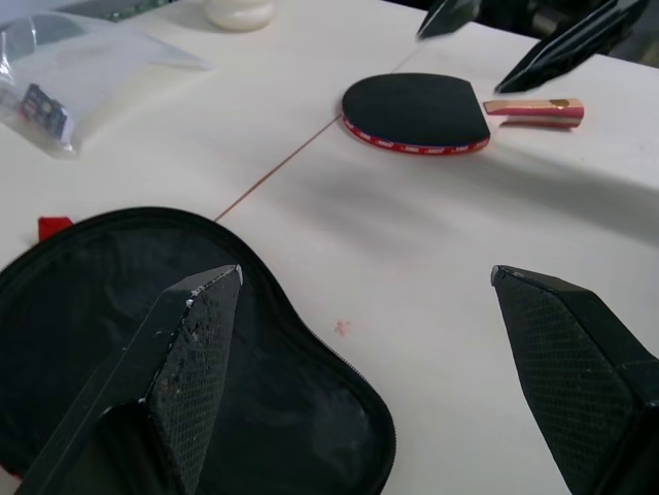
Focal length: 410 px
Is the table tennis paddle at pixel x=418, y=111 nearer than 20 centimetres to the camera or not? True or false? False
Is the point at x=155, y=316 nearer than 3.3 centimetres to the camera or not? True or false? False
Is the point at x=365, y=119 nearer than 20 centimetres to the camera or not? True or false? False
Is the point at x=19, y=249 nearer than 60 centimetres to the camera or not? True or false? True
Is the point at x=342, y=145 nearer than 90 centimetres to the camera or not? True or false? True
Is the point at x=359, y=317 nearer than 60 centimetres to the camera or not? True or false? True
